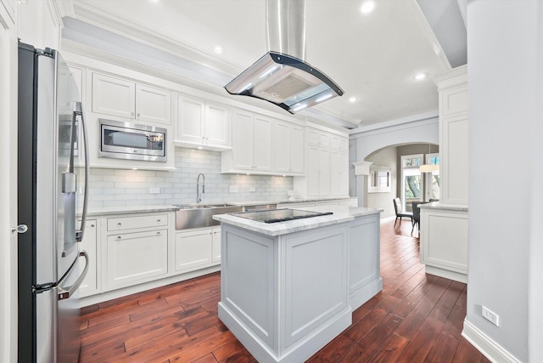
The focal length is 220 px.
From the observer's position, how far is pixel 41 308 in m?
0.97

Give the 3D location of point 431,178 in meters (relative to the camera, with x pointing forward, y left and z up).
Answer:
(8.38, -5.98, 0.13)

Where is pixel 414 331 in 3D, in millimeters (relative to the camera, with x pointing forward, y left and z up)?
(1917, -1222, -1276)

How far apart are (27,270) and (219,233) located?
7.37 ft

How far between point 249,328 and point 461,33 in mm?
3938

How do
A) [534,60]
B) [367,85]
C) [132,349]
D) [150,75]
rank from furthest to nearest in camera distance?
1. [367,85]
2. [150,75]
3. [132,349]
4. [534,60]

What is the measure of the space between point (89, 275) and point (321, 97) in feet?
9.54

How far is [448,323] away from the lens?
79.7 inches

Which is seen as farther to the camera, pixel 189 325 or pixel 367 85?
pixel 367 85

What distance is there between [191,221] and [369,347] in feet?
7.46

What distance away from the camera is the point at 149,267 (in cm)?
262

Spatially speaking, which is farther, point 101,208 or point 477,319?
point 101,208

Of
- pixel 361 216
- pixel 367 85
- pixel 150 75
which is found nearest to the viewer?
pixel 361 216

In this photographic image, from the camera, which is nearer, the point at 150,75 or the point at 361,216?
the point at 361,216

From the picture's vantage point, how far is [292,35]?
1.97m

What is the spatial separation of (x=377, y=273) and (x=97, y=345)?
276 centimetres

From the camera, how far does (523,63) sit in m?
1.47

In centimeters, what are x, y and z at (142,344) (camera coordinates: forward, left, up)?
(175, 100, -127)

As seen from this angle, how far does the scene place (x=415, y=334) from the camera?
1.87m

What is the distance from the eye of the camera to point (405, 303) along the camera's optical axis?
239 centimetres

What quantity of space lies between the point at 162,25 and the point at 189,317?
3.19 metres

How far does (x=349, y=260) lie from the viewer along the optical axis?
6.63 ft

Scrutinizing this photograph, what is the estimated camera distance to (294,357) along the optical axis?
1527mm
